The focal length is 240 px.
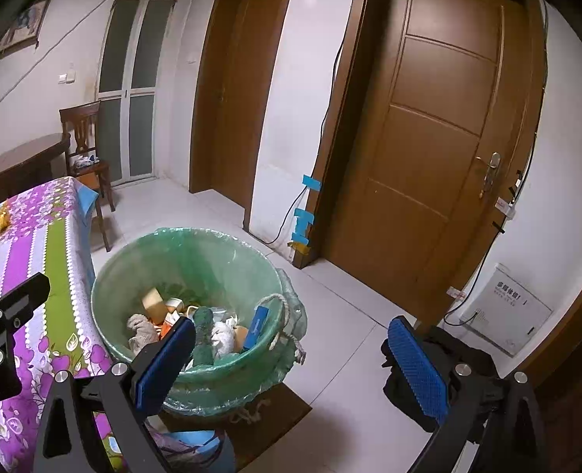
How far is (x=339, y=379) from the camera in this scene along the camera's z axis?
88.2cm

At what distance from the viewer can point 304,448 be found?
23.57 inches

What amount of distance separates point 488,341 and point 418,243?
659 millimetres

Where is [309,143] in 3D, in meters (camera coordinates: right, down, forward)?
(0.094, -0.490, 1.194)

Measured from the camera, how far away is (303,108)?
1.14 metres

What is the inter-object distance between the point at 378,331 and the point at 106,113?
285.8 centimetres

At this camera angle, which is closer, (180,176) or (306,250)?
(306,250)

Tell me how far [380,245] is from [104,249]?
175.6 centimetres

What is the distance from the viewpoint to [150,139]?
2.12 meters

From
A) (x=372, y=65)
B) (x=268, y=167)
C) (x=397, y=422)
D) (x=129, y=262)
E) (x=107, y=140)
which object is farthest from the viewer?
(x=107, y=140)

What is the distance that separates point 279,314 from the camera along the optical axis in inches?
9.56

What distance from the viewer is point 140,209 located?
1753mm

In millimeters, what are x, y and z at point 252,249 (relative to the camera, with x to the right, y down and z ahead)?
(-55, 19, 340)

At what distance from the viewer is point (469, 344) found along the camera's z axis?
0.85 m

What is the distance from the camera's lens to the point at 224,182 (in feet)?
6.95

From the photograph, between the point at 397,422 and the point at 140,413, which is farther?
the point at 397,422

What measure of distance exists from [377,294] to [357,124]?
3.339 feet

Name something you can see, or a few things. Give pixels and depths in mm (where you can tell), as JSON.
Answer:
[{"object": "wooden chair", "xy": [81, 118]}, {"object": "black bag", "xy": [402, 394], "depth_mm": 762}, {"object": "green liner", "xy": [143, 257], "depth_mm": 320}, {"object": "blue box", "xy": [256, 327], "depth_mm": 246}]
